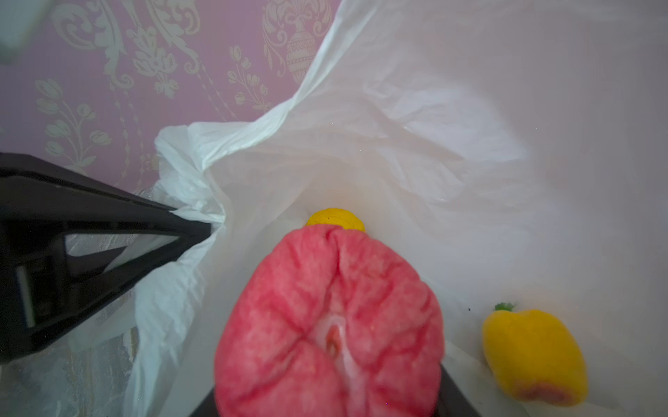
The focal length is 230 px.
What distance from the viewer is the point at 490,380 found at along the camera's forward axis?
8.35 inches

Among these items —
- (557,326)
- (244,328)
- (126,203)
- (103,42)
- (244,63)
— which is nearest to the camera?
(244,328)

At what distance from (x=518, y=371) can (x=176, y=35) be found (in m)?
0.58

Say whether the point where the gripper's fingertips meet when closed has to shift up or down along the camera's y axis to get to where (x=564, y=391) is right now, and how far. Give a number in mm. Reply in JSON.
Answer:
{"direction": "down", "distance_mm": 78}

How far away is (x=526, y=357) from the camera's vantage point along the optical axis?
0.594ft

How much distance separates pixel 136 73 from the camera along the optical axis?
0.37m

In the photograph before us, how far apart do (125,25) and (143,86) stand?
76mm

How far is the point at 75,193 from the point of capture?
0.10 metres

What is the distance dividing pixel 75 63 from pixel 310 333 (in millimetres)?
485

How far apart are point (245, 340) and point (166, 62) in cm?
47.9

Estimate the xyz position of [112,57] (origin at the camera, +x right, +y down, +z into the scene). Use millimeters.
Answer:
(-326, -199, 342)

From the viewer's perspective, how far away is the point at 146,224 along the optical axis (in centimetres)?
11.6

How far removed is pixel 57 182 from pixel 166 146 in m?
0.04

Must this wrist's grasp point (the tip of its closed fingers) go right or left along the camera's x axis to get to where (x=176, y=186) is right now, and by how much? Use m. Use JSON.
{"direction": "left", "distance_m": 0.087}

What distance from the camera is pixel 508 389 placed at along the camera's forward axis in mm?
190

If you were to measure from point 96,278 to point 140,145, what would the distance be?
0.40m

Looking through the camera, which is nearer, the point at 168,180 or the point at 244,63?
the point at 168,180

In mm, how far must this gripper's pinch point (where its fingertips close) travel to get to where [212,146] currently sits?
100

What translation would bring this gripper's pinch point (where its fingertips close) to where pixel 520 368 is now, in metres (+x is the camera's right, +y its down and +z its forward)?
(0.143, 0.069, 0.086)

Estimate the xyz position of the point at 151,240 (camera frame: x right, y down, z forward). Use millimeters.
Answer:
(-100, 19, 128)

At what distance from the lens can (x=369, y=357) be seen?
6.0 cm

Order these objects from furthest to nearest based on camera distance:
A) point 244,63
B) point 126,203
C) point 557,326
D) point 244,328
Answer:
point 244,63 → point 557,326 → point 126,203 → point 244,328

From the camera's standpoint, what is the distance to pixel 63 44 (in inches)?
12.11

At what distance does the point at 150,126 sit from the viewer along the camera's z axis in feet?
1.35

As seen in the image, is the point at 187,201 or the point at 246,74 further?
the point at 246,74

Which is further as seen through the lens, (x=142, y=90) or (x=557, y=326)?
(x=142, y=90)

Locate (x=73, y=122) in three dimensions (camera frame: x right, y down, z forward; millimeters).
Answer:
(-392, -113, 349)
